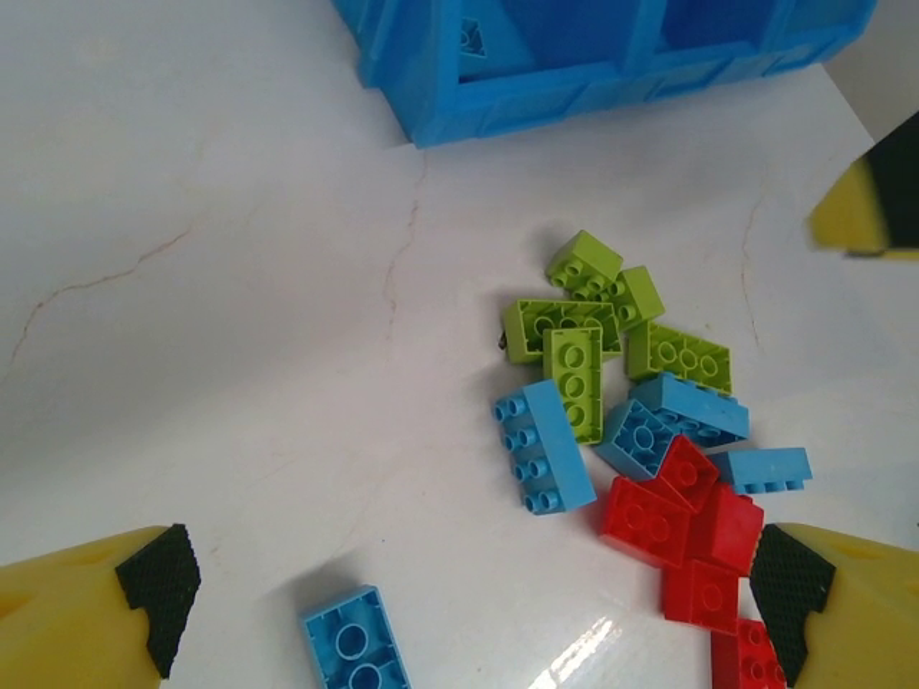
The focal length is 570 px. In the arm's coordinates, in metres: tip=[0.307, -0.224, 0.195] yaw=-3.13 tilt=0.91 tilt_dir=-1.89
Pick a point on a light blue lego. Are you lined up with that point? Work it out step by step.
Light blue lego: at (349, 635)
Where the gripper would land if it went straight down: (314, 570)
Offset right in the picture ~ 0.014 m
Offset up in the picture ~ -0.025 m
Picture right, in the arm's axes = (cos(yaw), sin(yaw)) = (cos(-3.13), sin(-3.13)) = (-1.000, -0.012)
Picture up, in the arm's axes = (-sin(yaw), cos(yaw)) = (0.012, -1.000)
Move = offset right * picture right + offset up * picture up = 0.014 * (-1.000, -0.012) + (-0.025) * (0.012, -1.000) = (-0.014, 0.025) m
Target = tip + move = (0.307, -0.224) + (-0.014, 0.025) = (0.293, -0.199) m
Length of the move = sqrt((-0.014)**2 + 0.025**2) = 0.029 m
Lined up (within 0.02 m)? 0.029 >= 0.02, so no
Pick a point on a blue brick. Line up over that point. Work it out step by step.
Blue brick: at (547, 465)
Where the gripper would land if it went straight down: (314, 570)
Offset right in the picture ~ 0.103 m
Offset up in the picture ~ 0.047 m
Picture right, in the arm's axes = (cos(yaw), sin(yaw)) = (cos(-3.13), sin(-3.13)) = (-1.000, -0.012)
Picture up, in the arm's axes = (-sin(yaw), cos(yaw)) = (0.012, -1.000)
Move = offset right * picture right + offset up * picture up = 0.103 * (-1.000, -0.012) + 0.047 * (0.012, -1.000) = (-0.102, -0.048) m
Target = tip + move = (0.307, -0.224) + (-0.102, -0.048) = (0.205, -0.272) m
Length of the move = sqrt((-0.102)**2 + (-0.048)**2) = 0.113 m
Lined up already (within 0.02 m)? 0.113 >= 0.02, so no
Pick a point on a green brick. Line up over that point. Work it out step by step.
Green brick: at (658, 348)
Where the gripper would land if it went straight down: (314, 570)
Offset right in the picture ~ 0.185 m
Offset up in the picture ~ 0.122 m
Picture right, in the arm's axes = (cos(yaw), sin(yaw)) = (cos(-3.13), sin(-3.13)) = (-1.000, -0.012)
Picture up, in the arm's axes = (-sin(yaw), cos(yaw)) = (0.012, -1.000)
Move = offset right * picture right + offset up * picture up = 0.185 * (-1.000, -0.012) + 0.122 * (0.012, -1.000) = (-0.184, -0.124) m
Target = tip + move = (0.307, -0.224) + (-0.184, -0.124) = (0.123, -0.348) m
Length of the move = sqrt((-0.184)**2 + (-0.124)**2) = 0.222 m
Lined up already (within 0.02 m)? 0.222 >= 0.02, so no
